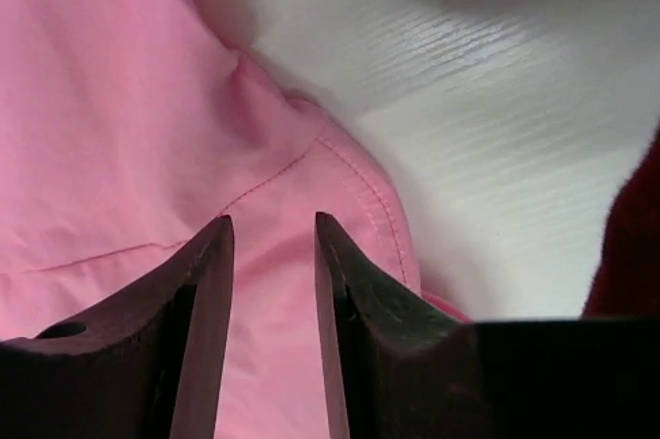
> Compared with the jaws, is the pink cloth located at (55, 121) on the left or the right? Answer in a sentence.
For the pink cloth, it's left.
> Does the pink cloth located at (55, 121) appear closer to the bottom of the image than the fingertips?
Nope.
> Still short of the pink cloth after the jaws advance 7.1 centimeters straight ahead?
nope
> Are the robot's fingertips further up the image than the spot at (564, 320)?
Yep.
